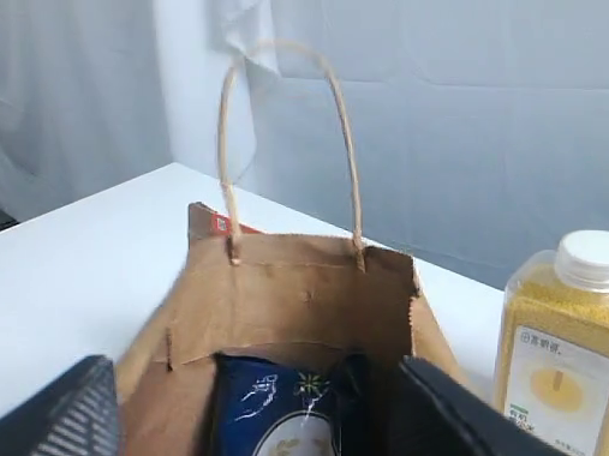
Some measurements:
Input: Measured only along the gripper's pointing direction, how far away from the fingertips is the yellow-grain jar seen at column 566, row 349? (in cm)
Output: 22.0cm ahead.
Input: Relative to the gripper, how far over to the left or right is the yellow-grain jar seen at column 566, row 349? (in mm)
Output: Probably 196mm to the right.
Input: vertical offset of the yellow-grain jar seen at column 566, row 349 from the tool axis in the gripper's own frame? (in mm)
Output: It's 103mm down.
